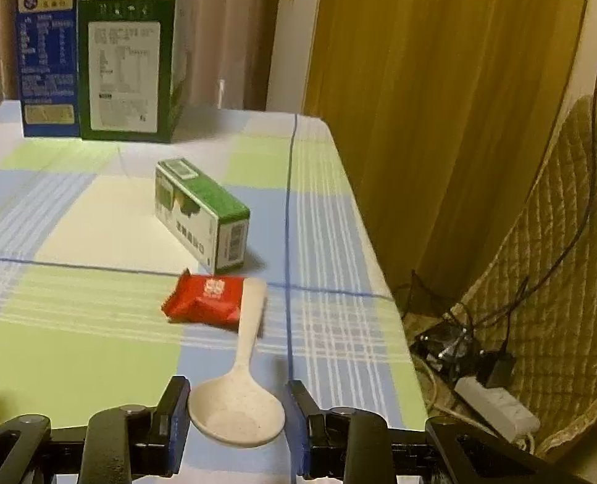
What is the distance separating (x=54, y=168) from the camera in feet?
1.65

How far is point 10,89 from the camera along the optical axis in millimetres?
1408

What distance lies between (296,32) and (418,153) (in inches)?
14.24

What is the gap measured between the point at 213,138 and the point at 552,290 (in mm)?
588

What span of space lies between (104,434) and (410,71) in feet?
2.55

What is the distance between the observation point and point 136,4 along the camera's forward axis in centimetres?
48.7

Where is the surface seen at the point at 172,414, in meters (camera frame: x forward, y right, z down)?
(0.104, -0.030, 0.042)

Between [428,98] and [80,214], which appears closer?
[80,214]

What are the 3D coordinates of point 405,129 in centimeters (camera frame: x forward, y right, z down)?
(80.2, 19.4, -20.3)

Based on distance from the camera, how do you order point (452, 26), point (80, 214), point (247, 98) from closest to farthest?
1. point (80, 214)
2. point (452, 26)
3. point (247, 98)

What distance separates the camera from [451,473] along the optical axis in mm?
68

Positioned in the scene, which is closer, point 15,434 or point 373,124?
point 15,434

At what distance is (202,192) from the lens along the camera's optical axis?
0.38 m

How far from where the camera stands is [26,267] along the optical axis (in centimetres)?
34.5

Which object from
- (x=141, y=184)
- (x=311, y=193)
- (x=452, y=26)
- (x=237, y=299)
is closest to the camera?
(x=237, y=299)

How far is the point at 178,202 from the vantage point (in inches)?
15.55

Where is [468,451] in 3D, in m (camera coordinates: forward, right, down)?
(0.077, 0.034, 0.039)

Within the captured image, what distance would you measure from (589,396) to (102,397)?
62.7 centimetres

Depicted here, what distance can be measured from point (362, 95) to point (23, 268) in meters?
0.60

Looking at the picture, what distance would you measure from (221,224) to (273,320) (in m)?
0.08

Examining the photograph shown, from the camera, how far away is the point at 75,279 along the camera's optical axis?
34.6 cm

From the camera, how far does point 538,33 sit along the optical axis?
2.347 ft

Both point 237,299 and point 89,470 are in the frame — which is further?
point 237,299
